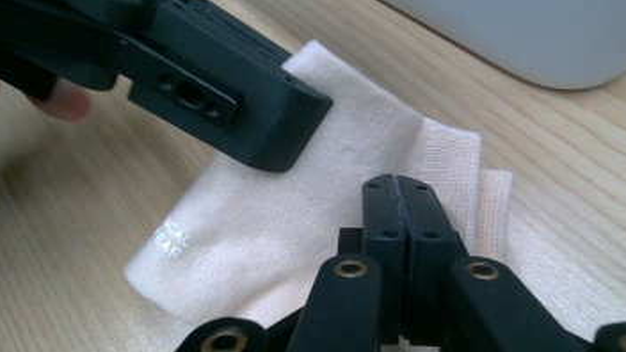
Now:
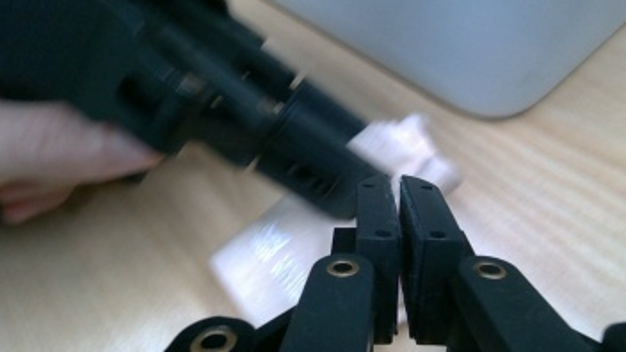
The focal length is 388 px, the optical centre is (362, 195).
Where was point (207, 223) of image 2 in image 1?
hidden
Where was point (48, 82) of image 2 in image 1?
moved
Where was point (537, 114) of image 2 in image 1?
out of view
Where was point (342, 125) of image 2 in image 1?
moved
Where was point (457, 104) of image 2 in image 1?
[526, 72]
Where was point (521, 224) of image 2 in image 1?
[612, 230]
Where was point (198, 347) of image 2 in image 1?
on the gripper
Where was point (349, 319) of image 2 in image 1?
on the gripper
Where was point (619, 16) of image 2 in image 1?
out of view
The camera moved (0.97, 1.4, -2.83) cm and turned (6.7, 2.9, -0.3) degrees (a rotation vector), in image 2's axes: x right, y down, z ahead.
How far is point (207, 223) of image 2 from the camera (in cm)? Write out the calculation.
Match in image 1: hidden, so can't triangulate
Estimated depth ≈ 16.0 cm
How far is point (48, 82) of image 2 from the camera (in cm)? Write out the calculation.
Match in image 1: it moved, so can't triangulate
Estimated depth ≈ 8.7 cm
